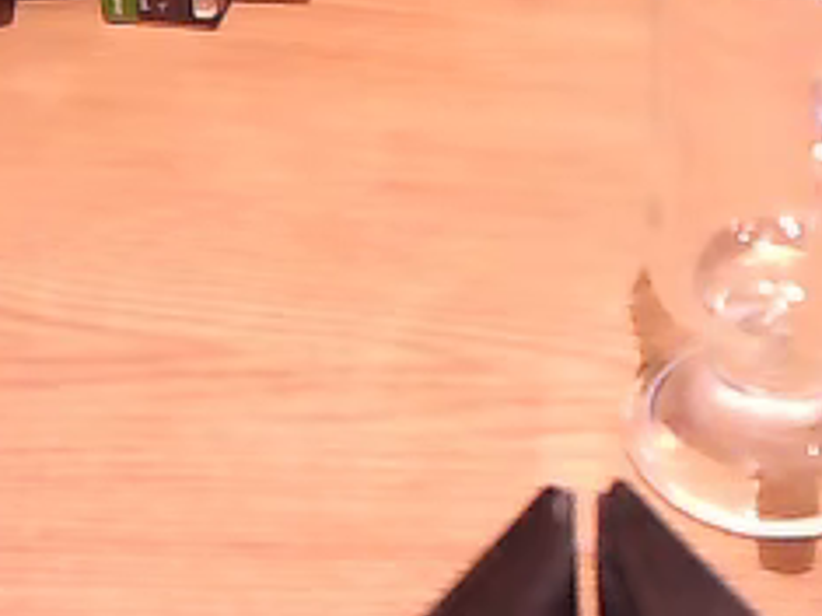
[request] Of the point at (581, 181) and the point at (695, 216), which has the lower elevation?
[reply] the point at (581, 181)
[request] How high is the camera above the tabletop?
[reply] 21.1 cm
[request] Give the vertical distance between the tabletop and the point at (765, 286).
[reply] 5.8 cm
